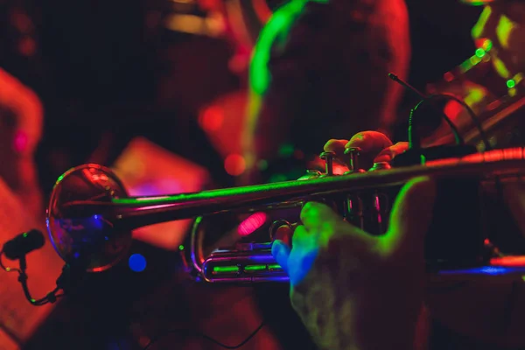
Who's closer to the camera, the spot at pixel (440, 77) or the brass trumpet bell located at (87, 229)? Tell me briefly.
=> The brass trumpet bell located at (87, 229), it seems.
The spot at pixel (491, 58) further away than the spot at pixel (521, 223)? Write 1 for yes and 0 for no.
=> 1
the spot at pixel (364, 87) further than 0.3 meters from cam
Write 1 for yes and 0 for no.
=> 1
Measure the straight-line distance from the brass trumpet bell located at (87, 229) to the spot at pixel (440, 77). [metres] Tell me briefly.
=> Roughly 0.529 meters.
